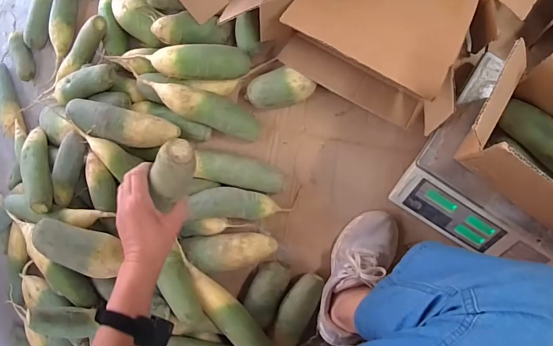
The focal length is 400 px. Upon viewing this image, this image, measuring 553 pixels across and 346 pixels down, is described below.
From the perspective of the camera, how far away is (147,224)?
1.494ft

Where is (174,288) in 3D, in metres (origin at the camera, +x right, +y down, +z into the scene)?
(-0.173, 0.193, 0.623)

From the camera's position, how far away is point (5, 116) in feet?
2.547

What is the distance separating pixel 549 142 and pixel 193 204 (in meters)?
0.563

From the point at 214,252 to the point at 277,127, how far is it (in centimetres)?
25.6

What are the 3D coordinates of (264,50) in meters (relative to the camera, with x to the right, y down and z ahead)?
(-0.026, -0.227, 0.719)

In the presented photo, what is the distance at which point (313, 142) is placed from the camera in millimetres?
718

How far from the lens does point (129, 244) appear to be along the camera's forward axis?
460 millimetres

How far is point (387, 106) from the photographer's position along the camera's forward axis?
647 millimetres

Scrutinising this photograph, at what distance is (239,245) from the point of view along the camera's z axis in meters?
0.655

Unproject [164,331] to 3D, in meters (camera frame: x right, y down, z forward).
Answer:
(-0.147, 0.201, 0.457)

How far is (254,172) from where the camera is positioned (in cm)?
68.3

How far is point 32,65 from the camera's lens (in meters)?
0.819

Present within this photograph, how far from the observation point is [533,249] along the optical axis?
57.3 cm
